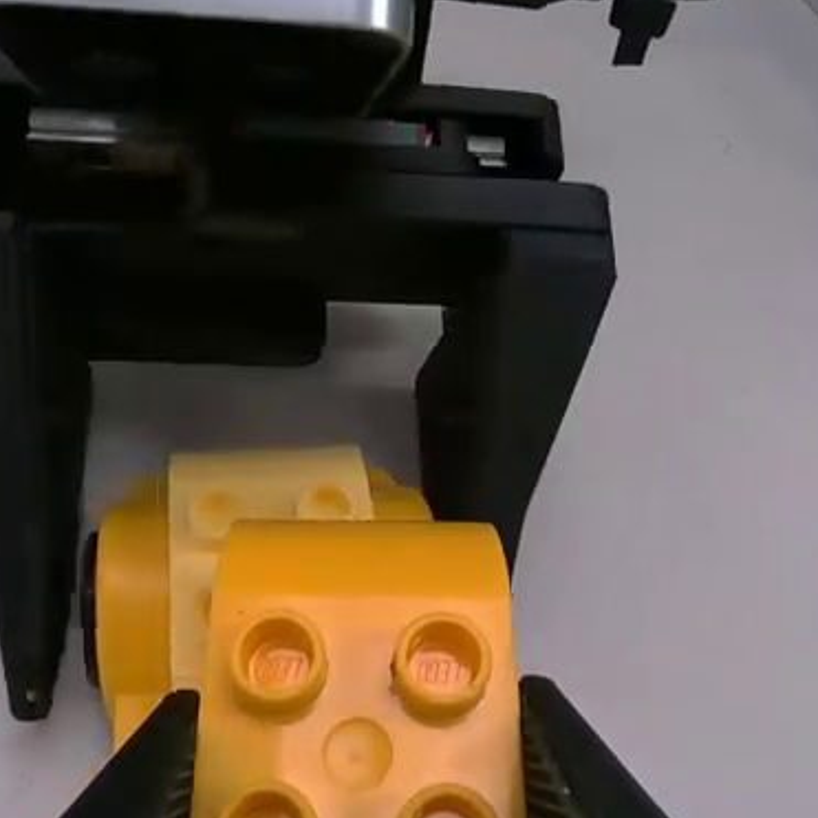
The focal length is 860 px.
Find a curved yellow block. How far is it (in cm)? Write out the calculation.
Pixel: (358, 755)
Edges: (199, 734), (519, 734)
Size in the image = 519 − 199 = 320 px
Actual size ≈ 3.0 cm
Depth = focal length × actual size ÷ size in the image = 860 × 3.0 ÷ 320 = 8.1 cm
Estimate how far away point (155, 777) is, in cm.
7.2
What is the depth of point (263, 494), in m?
0.136
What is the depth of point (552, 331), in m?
0.137
